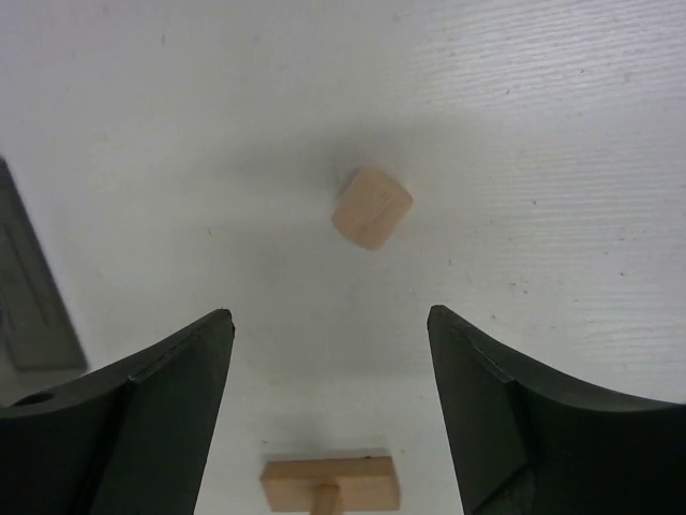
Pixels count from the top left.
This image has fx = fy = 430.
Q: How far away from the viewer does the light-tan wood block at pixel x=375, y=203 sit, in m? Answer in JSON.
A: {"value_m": 0.198}
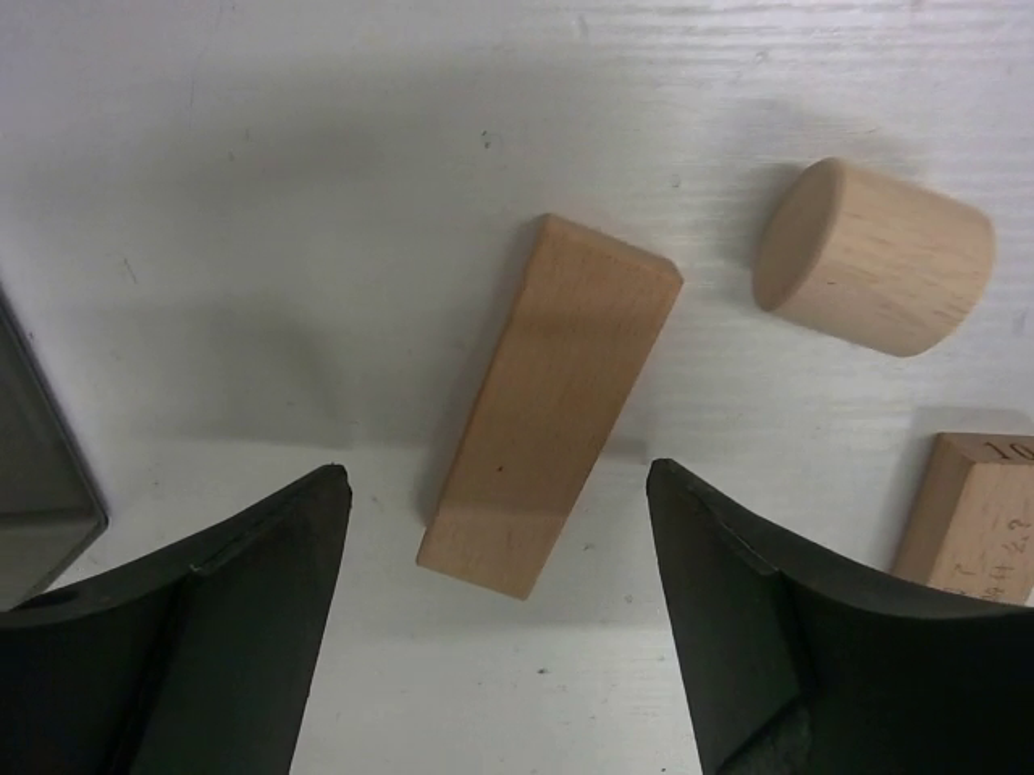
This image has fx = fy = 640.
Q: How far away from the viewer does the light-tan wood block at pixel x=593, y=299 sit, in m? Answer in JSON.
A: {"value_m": 0.129}
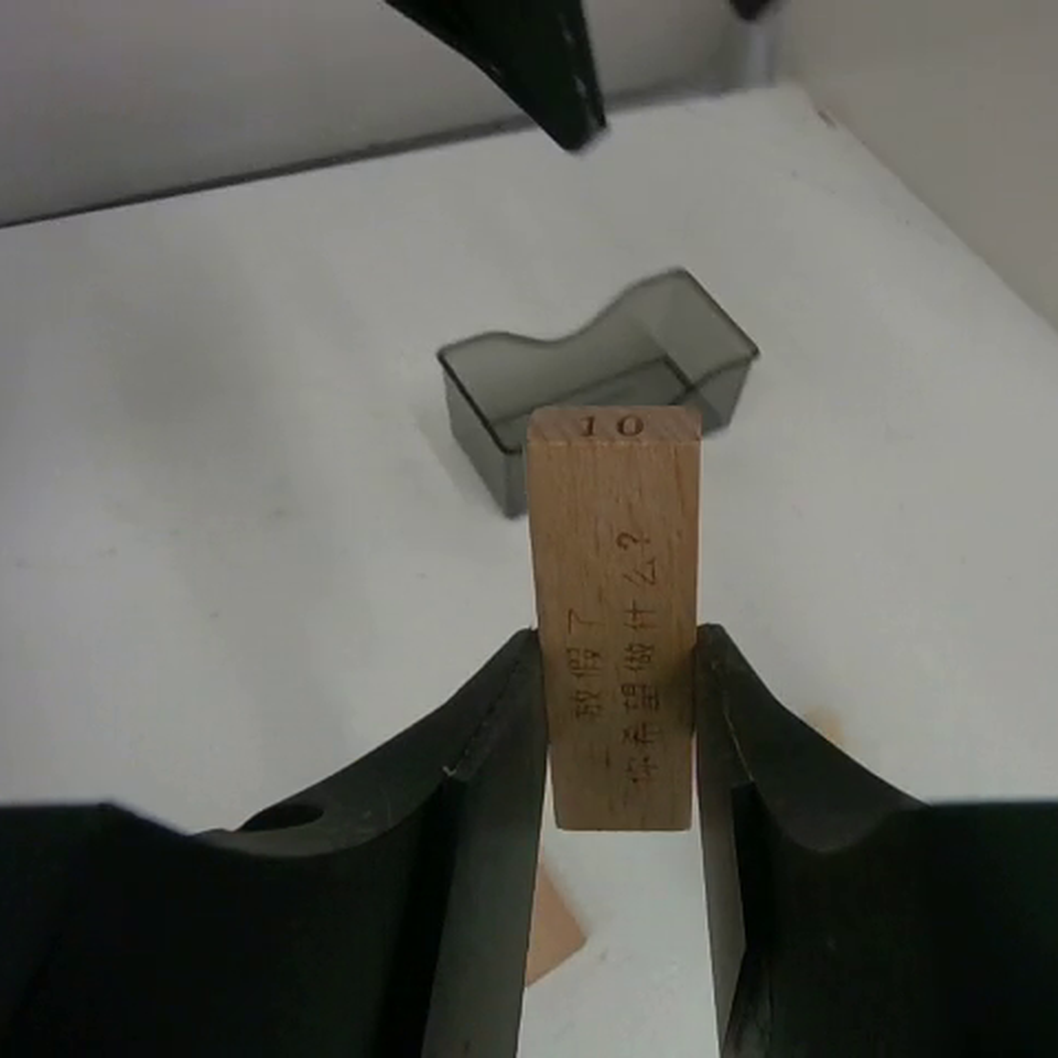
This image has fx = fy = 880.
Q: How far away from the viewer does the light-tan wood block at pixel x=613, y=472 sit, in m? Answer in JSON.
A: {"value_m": 0.126}
